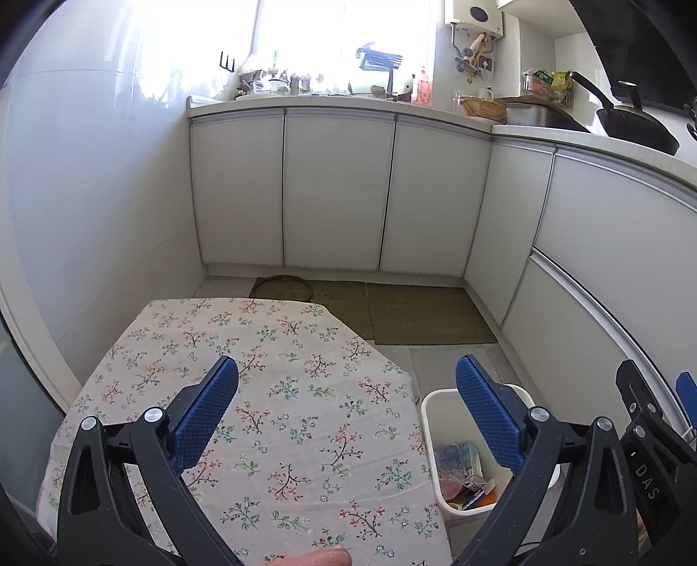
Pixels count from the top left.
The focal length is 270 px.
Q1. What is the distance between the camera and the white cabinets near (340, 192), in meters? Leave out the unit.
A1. 0.970

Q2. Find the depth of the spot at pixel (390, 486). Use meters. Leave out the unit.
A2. 0.269

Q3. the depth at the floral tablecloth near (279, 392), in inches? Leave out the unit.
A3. 15.5

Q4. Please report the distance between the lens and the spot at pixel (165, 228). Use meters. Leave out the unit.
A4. 0.792

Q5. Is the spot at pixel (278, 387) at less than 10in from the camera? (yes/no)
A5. no

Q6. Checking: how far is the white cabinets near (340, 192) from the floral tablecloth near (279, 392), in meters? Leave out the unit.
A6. 0.779

